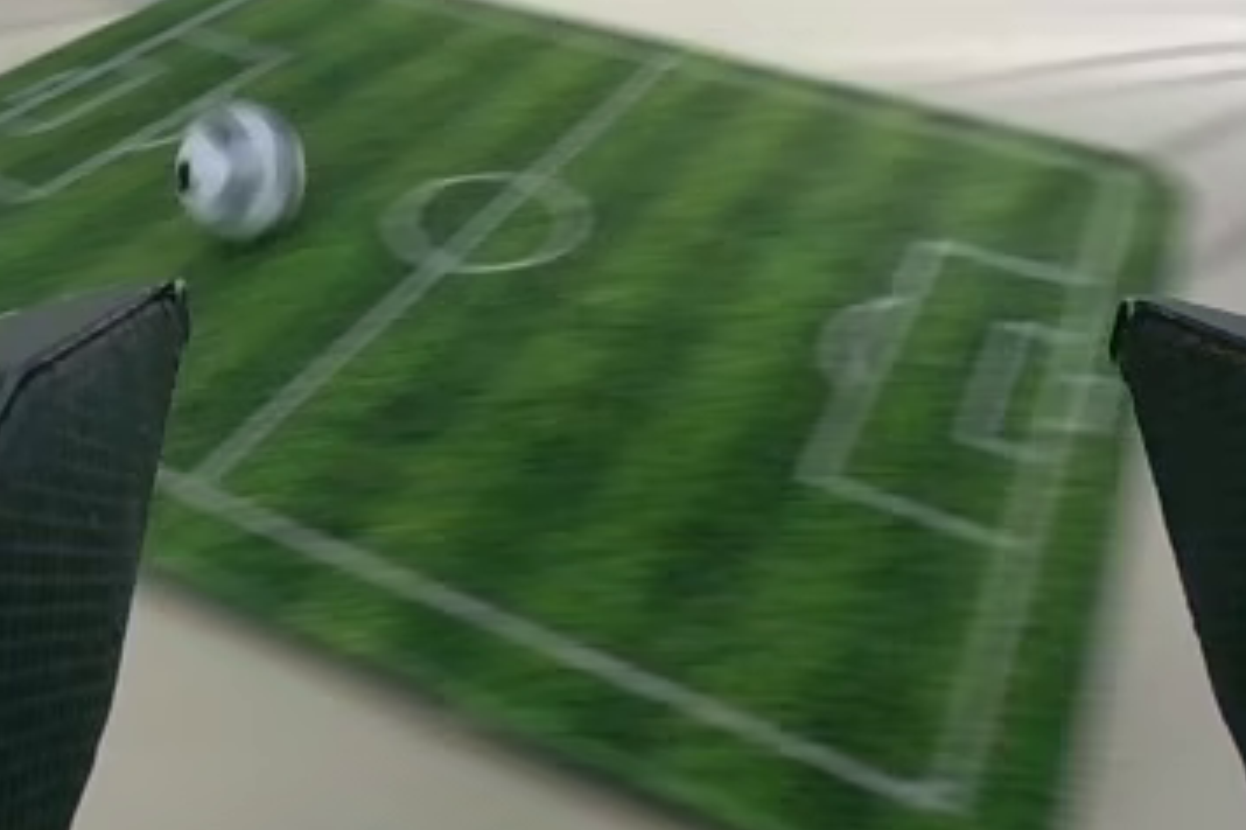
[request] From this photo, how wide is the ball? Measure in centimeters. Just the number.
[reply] 2.2
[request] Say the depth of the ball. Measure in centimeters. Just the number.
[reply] 24.1
